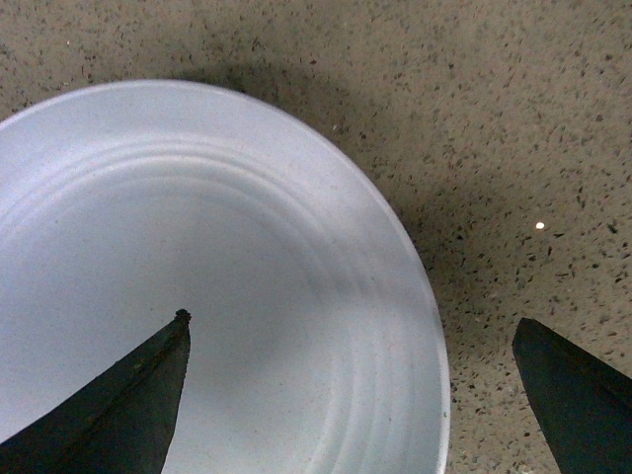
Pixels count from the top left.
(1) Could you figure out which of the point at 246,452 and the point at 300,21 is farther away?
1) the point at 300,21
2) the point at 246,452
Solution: 1
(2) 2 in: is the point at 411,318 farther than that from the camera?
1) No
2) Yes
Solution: 2
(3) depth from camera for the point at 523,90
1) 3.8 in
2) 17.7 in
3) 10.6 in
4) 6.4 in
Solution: 4
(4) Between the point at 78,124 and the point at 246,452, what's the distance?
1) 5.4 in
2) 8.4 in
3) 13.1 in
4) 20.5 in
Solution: 1
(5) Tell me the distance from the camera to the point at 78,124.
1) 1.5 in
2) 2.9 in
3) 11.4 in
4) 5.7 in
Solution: 4
